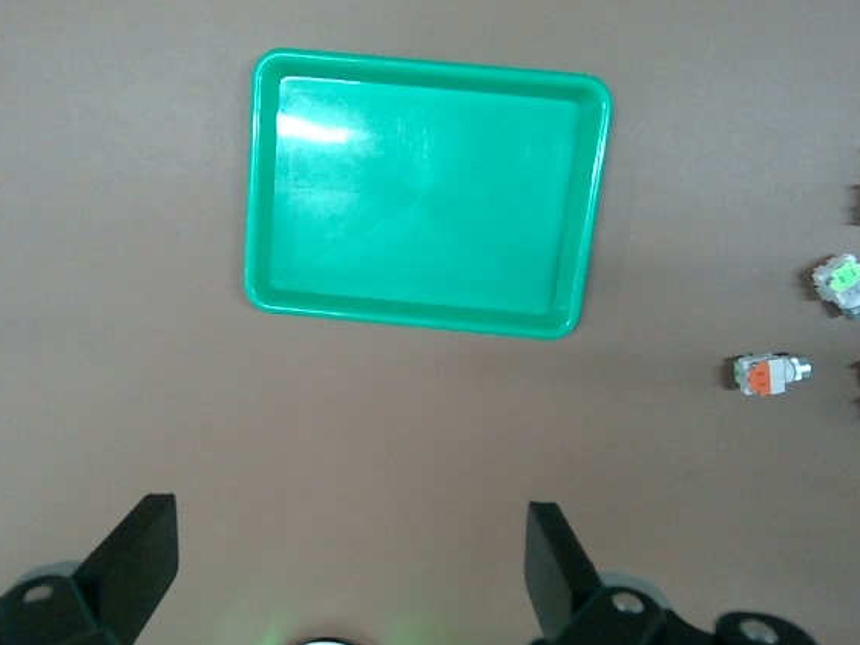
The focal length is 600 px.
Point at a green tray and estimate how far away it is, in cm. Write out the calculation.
Position in the image: (423, 190)
Opposite edges: (249, 180), (596, 210)
Size in the image = √((596 - 249)² + (210 - 180)²) = 348 px
True size ≈ 33.6 cm
Depth = focal length × true size / size in the image = 600 × 33.6 / 348 = 57.9 cm
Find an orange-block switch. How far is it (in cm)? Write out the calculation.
Position in the image: (767, 374)
Opposite edges: (734, 377), (810, 372)
Size in the image = √((810 - 734)² + (377 - 372)²) = 76 px
True size ≈ 7.3 cm
Depth = focal length × true size / size in the image = 600 × 7.3 / 76 = 57.6 cm
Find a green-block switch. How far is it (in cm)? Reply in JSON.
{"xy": [845, 279], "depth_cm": 56.9}
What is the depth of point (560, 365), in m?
0.628
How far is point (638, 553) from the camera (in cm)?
67.3
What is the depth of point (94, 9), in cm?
56.9
